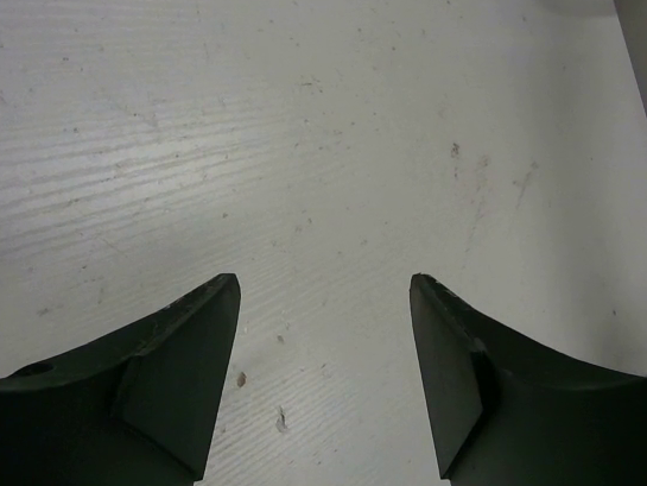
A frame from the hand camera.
**Question:** How far from the camera would you say the surface at (642, 358) is? A rough figure will do.
**Answer:** approximately 44 cm

**Question:** Depth-wise, the surface at (89, 23) or the surface at (389, 136): which comes first?
**Answer:** the surface at (89, 23)

**Question:** What's the range from the camera to the surface at (619, 231)? A rough figure will do.
**Answer:** approximately 44 cm

**Question:** Which sits closer to the camera, the surface at (170, 285) or the surface at (629, 156), in this frame?
**Answer:** the surface at (170, 285)

**Question:** Quick one: depth of the surface at (346, 450)? A rough figure will do.
**Answer:** approximately 22 cm

**Question:** Tell me how far it is between the surface at (170, 285) and the surface at (619, 231). A rough figure will do.
**Answer:** approximately 43 cm

